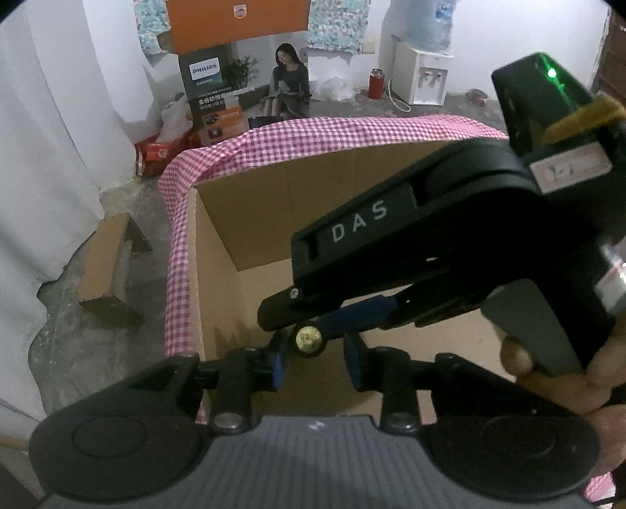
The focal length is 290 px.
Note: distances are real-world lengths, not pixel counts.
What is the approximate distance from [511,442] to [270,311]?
12.5cm

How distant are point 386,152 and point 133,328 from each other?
885 millimetres

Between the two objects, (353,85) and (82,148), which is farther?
(353,85)

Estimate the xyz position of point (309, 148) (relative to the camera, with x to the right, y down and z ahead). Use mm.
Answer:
(-6, -161, 370)

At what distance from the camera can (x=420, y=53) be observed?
121.5 centimetres

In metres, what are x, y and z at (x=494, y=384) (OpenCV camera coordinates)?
(0.053, 0.034, 0.069)

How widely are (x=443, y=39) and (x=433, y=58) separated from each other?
0.486ft

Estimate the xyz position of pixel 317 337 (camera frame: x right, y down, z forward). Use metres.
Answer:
(0.002, 0.034, 0.145)

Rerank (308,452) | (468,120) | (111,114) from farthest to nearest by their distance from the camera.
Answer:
(111,114)
(468,120)
(308,452)

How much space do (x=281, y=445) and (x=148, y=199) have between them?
127.0 cm

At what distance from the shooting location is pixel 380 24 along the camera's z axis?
1264mm

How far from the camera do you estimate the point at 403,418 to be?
6.0 cm

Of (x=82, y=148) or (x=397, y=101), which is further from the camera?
(x=397, y=101)

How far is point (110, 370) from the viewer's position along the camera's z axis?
2.333ft

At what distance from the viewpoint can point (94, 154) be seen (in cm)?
102.1

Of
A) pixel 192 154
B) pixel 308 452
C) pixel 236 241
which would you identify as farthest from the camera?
pixel 192 154

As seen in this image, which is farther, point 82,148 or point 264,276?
point 82,148

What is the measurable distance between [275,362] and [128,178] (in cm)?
145.9

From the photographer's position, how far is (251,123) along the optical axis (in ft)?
3.247

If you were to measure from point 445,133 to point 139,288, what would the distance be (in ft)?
3.085

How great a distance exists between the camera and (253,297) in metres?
0.242

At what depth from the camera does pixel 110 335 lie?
30.33 inches

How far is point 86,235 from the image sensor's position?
1041 mm
